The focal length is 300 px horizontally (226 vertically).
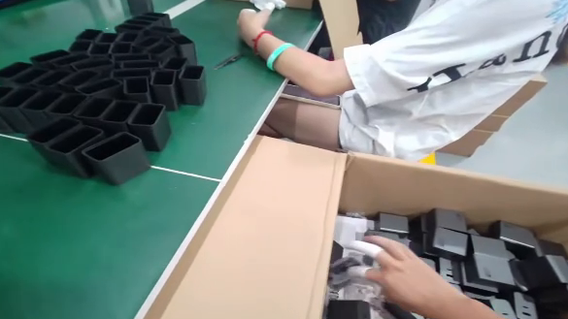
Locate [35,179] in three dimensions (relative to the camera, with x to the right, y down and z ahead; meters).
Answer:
(-0.283, 0.029, 0.317)

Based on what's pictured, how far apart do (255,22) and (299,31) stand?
20.4cm

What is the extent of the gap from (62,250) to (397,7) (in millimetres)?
1616

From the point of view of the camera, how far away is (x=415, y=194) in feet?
1.944

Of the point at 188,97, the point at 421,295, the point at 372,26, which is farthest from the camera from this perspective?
the point at 372,26

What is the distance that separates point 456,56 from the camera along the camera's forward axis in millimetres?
501

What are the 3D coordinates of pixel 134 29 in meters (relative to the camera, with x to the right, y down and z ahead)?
(-0.274, -0.311, 0.574)

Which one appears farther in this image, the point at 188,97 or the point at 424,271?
the point at 188,97

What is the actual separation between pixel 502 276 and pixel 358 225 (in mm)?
246

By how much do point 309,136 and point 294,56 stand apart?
0.879ft

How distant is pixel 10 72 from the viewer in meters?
0.403

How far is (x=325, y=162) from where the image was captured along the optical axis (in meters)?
0.475

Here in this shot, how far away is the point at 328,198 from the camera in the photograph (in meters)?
0.419

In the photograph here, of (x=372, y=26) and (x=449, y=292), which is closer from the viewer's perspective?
(x=449, y=292)

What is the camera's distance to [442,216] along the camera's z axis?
584mm

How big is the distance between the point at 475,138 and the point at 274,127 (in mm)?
1091

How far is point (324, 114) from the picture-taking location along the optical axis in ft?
2.464

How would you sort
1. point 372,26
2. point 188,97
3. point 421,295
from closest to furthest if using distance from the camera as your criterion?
point 421,295, point 188,97, point 372,26

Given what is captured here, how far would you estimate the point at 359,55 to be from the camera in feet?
1.643

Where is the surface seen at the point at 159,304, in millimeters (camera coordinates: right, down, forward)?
(-120, 186, 262)

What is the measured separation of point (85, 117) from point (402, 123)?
591 millimetres

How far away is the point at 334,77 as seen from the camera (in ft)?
1.785
